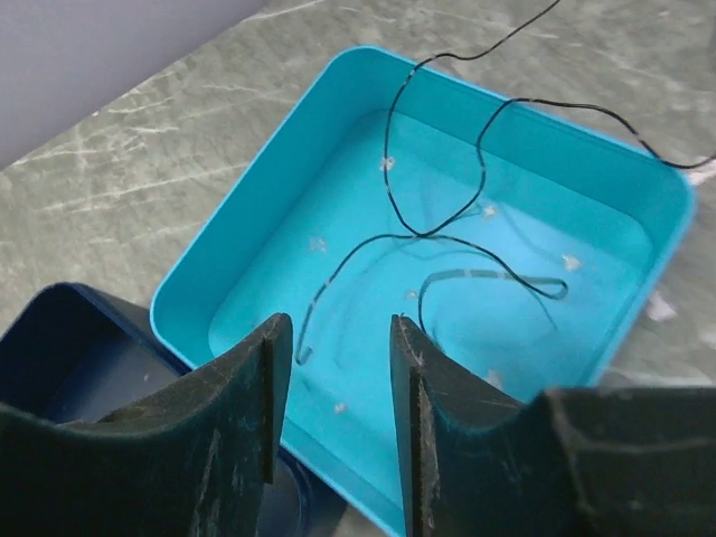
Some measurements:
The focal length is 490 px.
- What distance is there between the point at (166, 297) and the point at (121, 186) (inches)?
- 6 inches.
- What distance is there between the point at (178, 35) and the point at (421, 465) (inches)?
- 15 inches.
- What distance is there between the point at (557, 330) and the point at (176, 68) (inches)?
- 13 inches.
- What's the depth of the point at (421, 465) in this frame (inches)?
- 3 inches.
